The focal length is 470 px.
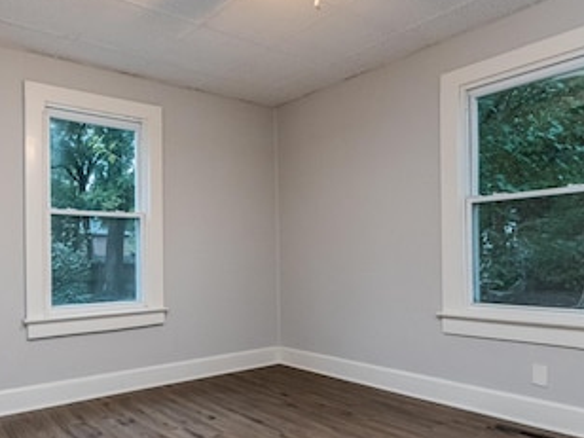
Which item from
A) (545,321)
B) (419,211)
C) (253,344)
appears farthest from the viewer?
(253,344)

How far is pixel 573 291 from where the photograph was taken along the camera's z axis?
3097 mm

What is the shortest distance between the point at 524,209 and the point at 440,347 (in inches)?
40.9

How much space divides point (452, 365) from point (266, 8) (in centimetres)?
261

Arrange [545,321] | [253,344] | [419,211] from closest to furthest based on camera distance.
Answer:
1. [545,321]
2. [419,211]
3. [253,344]

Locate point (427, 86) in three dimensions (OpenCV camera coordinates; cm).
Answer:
(89, -90, 373)

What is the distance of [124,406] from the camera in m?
3.02

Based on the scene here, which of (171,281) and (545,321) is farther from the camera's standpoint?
(171,281)

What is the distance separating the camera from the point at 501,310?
332cm

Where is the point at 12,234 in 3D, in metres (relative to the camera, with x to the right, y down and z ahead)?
(-1.90, 0.10, 2.88)

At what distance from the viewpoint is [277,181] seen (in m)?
4.71

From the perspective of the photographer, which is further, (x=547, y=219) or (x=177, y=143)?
(x=177, y=143)

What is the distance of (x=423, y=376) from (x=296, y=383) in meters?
0.95

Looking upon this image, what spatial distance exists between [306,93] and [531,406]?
116 inches

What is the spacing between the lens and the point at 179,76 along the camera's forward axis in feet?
12.6

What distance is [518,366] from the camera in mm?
3167

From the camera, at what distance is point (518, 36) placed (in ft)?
11.0

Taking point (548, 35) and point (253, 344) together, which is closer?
point (548, 35)

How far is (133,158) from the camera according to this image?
3724mm

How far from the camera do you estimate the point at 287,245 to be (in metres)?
4.57

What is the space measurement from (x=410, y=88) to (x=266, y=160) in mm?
1444

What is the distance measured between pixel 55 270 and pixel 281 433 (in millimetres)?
1938

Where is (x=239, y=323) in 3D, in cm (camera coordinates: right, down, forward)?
(-51, 98, 428)
